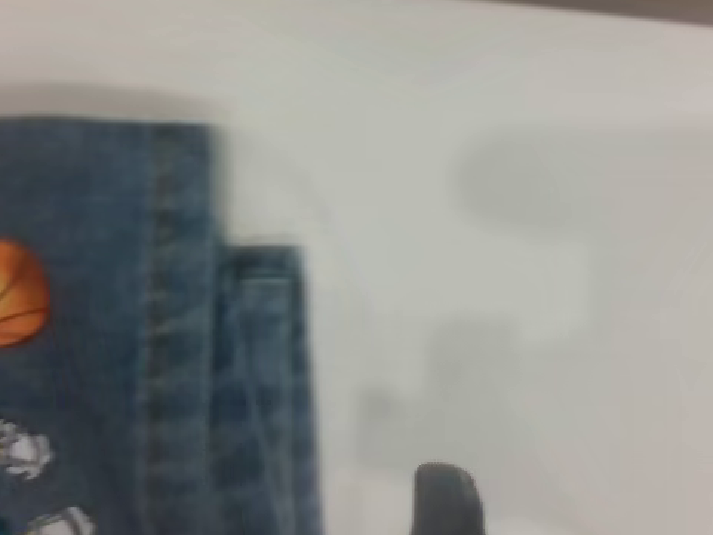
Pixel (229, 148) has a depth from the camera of 29 cm.
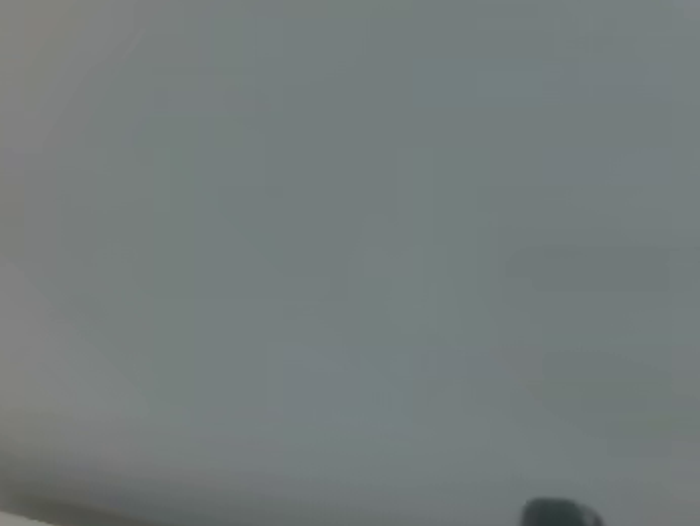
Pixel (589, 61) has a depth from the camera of 43 cm.
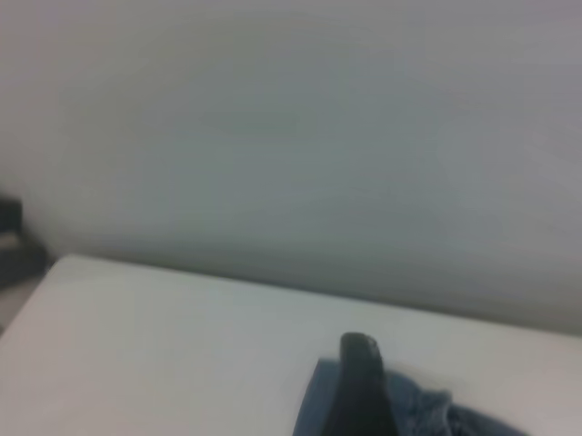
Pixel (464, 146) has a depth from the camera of 61 cm.
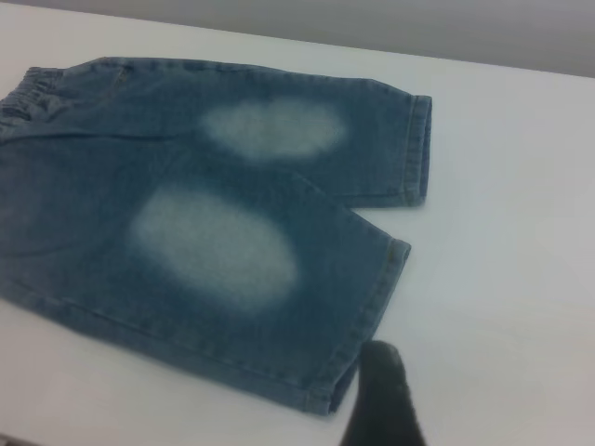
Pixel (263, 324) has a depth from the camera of 49 cm.
